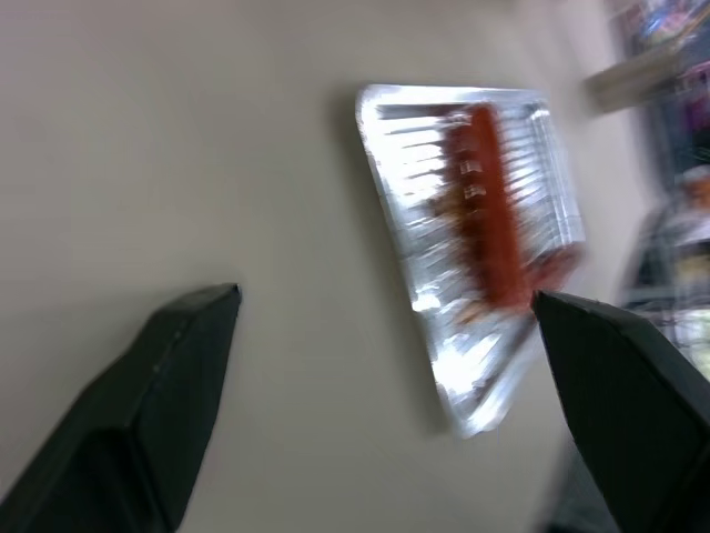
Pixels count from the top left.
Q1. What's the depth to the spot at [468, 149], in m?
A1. Its depth is about 0.209m.

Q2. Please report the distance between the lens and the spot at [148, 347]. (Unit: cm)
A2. I'd say 6.7cm.

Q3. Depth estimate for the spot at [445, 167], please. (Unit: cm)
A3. The spot at [445, 167] sits about 19.9cm away.

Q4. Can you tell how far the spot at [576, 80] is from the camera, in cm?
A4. It's roughly 38.3cm from the lens.

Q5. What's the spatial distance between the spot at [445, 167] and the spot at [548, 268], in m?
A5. Close to 0.121m.

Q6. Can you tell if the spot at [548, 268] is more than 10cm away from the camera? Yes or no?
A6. yes

